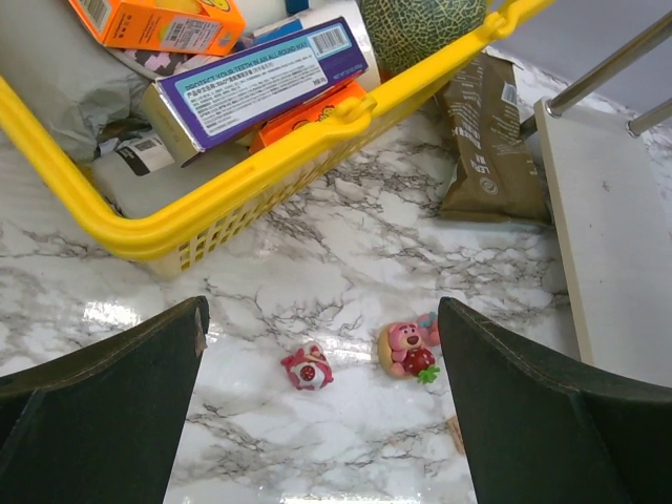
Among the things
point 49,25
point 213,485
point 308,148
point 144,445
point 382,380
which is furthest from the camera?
point 382,380

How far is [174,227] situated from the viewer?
0.18m

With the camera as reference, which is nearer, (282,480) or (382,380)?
(282,480)

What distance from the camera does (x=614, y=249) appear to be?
0.54 m

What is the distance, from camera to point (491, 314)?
0.52 meters

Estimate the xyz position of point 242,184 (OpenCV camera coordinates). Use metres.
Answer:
(-0.046, -0.035, 0.195)

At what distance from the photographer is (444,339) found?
143 mm

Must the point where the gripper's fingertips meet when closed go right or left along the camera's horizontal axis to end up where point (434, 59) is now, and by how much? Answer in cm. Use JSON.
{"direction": "right", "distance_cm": 7.1}

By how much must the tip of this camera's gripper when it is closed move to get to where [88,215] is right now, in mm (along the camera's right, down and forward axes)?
(-97, -36, 19)

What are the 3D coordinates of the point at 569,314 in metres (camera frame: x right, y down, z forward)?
(0.319, 0.079, 0.564)

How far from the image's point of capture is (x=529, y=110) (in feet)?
2.16

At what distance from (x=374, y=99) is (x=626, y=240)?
49.1 centimetres

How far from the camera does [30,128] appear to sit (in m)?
0.17

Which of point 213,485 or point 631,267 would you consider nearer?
point 213,485

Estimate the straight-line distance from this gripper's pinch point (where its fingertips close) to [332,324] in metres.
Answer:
0.30

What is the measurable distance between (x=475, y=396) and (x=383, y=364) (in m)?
0.34

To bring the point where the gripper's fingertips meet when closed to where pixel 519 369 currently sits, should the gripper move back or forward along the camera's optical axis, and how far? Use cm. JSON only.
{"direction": "back", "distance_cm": 6.5}

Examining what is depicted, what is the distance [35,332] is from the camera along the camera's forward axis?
1.156ft

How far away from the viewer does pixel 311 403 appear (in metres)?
0.41

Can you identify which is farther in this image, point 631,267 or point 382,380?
point 631,267

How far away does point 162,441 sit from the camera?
113 millimetres

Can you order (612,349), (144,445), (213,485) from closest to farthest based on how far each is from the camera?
(144,445), (213,485), (612,349)

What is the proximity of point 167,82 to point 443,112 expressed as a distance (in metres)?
0.36

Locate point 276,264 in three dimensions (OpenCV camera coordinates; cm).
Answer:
(-6.7, 0.8, 44.3)

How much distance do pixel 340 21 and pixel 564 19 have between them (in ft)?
1.55

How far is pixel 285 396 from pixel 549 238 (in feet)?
1.43

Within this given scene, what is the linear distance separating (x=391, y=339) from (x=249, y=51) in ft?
0.98
